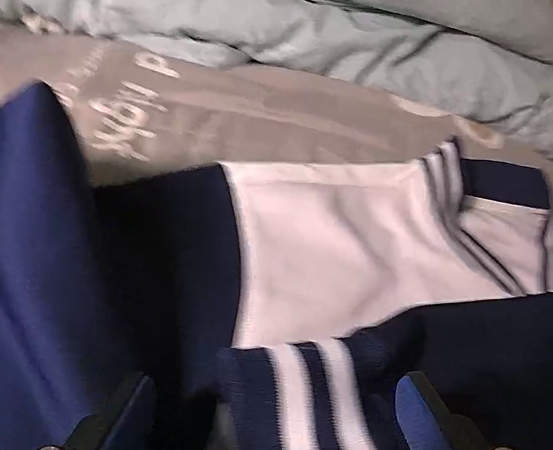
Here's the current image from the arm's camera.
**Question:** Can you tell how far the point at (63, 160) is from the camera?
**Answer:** The depth is 138mm.

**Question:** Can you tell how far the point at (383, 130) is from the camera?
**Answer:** The depth is 355mm.

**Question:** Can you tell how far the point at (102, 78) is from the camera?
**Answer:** The depth is 288mm.

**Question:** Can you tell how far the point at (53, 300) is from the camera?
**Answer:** The depth is 118mm.

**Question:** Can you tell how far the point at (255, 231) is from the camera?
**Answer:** The depth is 209mm.

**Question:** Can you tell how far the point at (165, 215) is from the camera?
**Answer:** The depth is 195mm.

